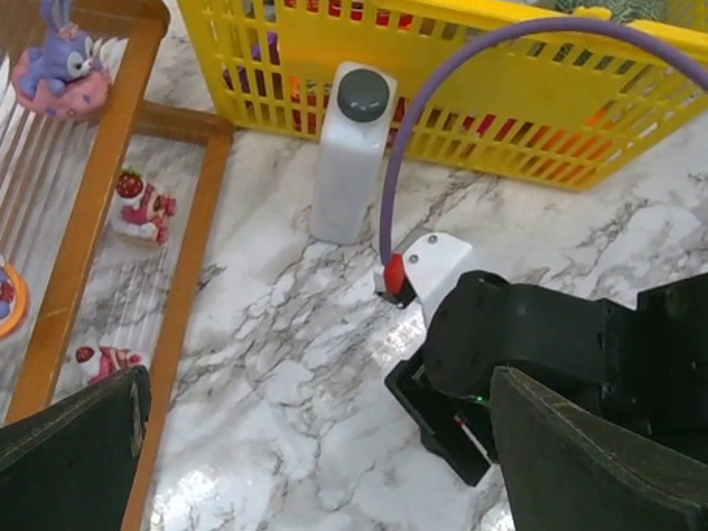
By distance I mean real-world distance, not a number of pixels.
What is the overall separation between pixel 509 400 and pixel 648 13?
487 millimetres

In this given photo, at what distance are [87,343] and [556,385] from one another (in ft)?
1.31

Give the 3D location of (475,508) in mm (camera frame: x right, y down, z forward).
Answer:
(102, 204, 501)

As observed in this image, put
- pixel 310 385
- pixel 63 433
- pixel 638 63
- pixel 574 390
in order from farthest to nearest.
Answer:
pixel 310 385, pixel 638 63, pixel 574 390, pixel 63 433

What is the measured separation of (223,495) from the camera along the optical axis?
0.48 m

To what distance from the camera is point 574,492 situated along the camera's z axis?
0.311ft

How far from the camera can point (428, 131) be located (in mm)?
556

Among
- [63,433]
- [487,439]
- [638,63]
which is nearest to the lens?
[63,433]

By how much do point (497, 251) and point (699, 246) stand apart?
217mm

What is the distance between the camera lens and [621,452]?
0.09m

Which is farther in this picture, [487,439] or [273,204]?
[273,204]

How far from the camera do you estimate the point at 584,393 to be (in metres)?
0.27

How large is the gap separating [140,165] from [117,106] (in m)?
0.16

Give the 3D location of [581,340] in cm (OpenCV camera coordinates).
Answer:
(10.0, 3.3, 26.9)

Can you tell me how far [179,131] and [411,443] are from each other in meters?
0.36

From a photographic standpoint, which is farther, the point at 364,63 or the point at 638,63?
the point at 364,63

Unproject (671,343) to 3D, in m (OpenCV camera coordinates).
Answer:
(0.140, 0.035, 0.269)

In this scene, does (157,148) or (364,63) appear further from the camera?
(157,148)

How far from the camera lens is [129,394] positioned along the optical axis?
135 millimetres

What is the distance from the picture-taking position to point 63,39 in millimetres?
373

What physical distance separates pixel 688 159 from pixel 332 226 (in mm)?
408

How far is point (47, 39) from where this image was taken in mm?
378

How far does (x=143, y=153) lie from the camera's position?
22.99 inches
